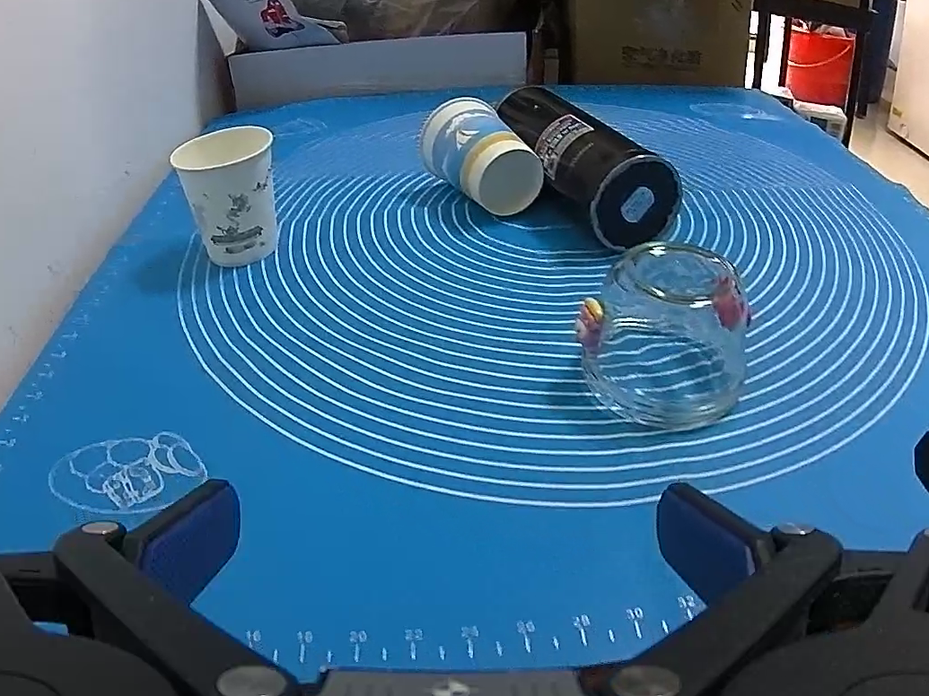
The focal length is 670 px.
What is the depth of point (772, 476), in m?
0.268
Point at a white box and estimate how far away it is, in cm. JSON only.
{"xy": [432, 61], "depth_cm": 74.7}
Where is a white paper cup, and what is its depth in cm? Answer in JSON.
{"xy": [223, 170], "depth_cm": 39.3}
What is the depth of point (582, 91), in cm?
74.6
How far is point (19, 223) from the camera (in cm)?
38.0
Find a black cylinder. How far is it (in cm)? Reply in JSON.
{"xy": [617, 187], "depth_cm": 40.3}
